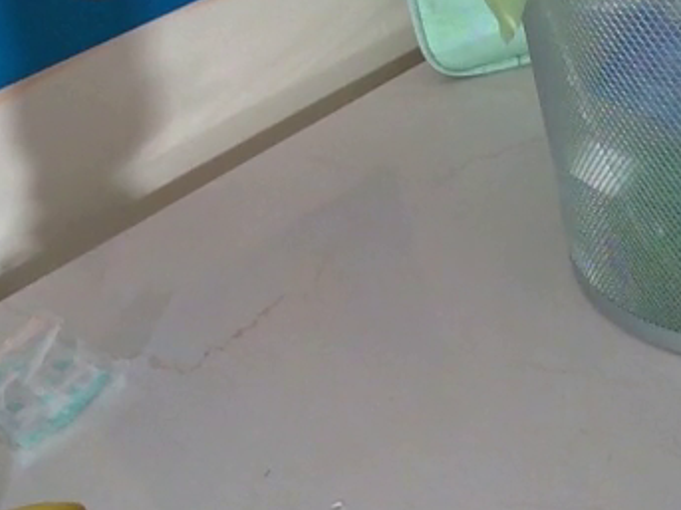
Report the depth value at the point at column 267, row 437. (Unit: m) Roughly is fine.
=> 0.45m
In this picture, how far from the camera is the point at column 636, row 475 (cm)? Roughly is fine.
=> 36cm
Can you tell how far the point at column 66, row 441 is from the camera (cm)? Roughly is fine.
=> 49cm
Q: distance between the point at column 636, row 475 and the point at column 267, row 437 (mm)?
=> 203mm
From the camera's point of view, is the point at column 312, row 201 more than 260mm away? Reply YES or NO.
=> YES
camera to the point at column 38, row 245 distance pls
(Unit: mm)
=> 710mm
